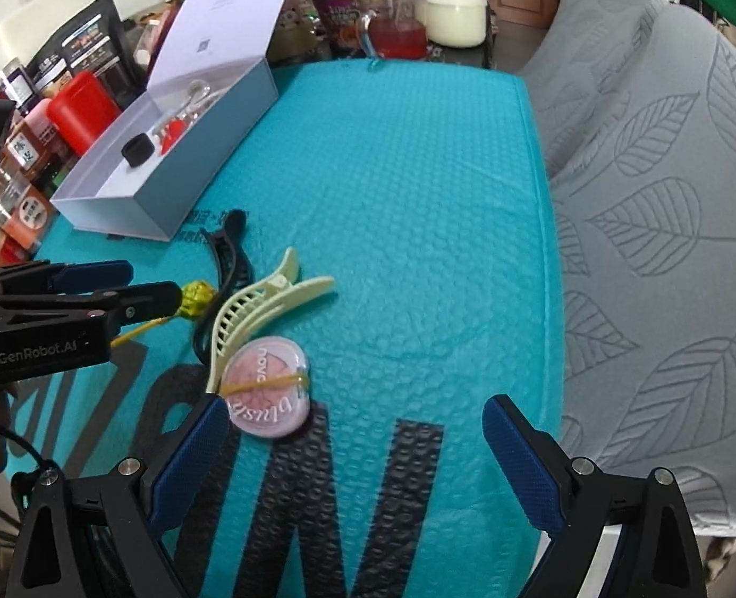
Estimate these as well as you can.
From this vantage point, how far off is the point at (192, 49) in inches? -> In this image, the depth of the point at (192, 49) is roughly 11.6 inches.
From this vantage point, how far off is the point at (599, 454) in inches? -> In this image, the depth of the point at (599, 454) is roughly 7.7 inches.
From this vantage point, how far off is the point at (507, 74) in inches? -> In this image, the depth of the point at (507, 74) is roughly 10.7 inches.
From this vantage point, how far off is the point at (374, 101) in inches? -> In this image, the depth of the point at (374, 101) is roughly 11.1 inches.
